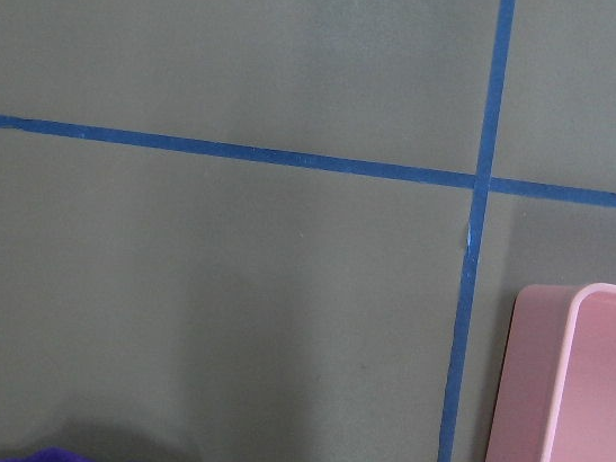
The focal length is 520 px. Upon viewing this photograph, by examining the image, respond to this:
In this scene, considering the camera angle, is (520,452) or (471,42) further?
(471,42)

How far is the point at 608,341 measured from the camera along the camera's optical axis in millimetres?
354

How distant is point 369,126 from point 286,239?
0.323 feet

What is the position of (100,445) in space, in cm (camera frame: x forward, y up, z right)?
(37.5, -15.6, -15.0)

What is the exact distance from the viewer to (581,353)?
35.5 cm

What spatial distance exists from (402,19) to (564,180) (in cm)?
15.8

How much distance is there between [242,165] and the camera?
0.37m

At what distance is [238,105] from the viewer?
371 mm

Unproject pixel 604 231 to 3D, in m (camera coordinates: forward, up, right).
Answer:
(0.358, 0.000, 0.201)

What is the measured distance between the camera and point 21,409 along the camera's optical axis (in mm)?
378

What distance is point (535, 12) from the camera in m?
0.36

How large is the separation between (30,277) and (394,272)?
26.4cm

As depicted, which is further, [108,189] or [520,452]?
[108,189]

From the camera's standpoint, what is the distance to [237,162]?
371 mm

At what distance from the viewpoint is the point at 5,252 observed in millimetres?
379

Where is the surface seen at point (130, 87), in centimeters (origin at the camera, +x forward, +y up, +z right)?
(37.5, 10.4, -12.9)

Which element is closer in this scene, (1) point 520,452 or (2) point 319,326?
(1) point 520,452

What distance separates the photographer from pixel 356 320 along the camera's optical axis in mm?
366

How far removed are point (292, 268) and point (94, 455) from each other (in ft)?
0.65

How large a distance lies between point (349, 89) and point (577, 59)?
15.6cm

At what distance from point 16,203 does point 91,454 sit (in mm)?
192
